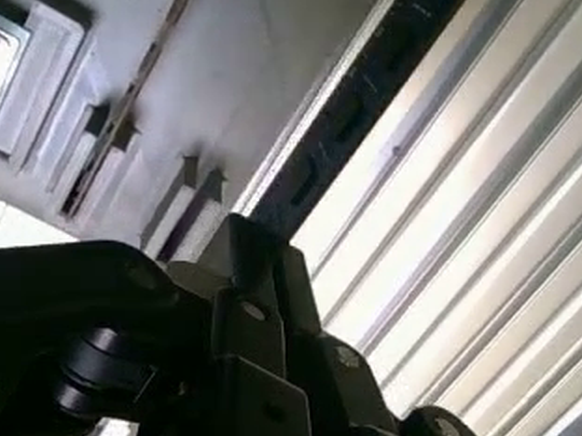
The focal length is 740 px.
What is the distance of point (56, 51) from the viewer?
0.765 ft

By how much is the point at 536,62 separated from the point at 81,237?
172 mm

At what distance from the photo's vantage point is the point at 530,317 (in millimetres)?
308

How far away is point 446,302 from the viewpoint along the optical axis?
0.992 feet

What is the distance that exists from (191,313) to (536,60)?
0.639ft

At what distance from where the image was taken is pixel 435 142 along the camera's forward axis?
274 mm

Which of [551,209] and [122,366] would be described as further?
[551,209]

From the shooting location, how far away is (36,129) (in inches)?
9.56

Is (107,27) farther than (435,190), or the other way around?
(435,190)

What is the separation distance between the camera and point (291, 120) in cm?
25.7

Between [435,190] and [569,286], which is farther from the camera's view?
[569,286]

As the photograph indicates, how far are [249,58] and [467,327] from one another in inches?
5.66

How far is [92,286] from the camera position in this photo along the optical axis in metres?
0.098

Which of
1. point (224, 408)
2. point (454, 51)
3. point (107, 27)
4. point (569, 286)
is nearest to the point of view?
point (224, 408)

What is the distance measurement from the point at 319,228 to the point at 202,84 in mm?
73

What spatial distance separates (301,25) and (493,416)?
193 millimetres

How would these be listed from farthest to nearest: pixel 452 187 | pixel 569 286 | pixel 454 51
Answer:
pixel 569 286, pixel 452 187, pixel 454 51

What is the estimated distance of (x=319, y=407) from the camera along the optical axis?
10.7 cm

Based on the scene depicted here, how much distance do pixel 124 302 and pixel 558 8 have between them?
0.685 ft

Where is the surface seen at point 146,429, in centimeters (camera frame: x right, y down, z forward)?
(-2.1, 3.0, 10.2)

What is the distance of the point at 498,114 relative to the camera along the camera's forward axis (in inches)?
10.67

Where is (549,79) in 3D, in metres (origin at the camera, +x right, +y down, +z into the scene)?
(0.088, -0.047, 0.267)

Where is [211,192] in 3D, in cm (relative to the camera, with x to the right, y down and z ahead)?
(-2.7, -0.8, 24.7)
